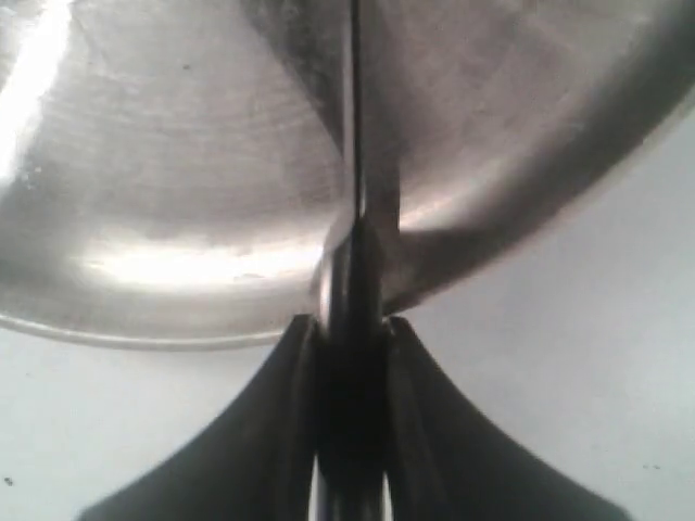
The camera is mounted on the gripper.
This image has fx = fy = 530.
| straight-line distance the surface at 444,167 to the surface at 178,366 (cm) | 8.9 |
| the surface at 108,466 observed depth (cm) | 15.7 |
| less depth (the surface at 219,105 vs the surface at 35,436) | surface at 219,105 |
| distance from the surface at 35,436 to the surface at 335,114 (cm) | 12.5 |
| depth separation the surface at 439,85 to the surface at 178,366 (cm) | 2.3 |
| dist the surface at 219,105 to the surface at 108,466 (cm) | 11.0 |
